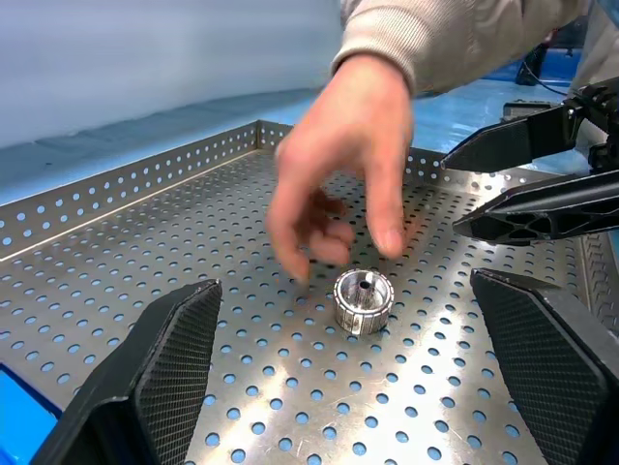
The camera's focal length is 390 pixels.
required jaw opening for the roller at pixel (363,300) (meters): 0.036
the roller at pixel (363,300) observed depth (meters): 0.239
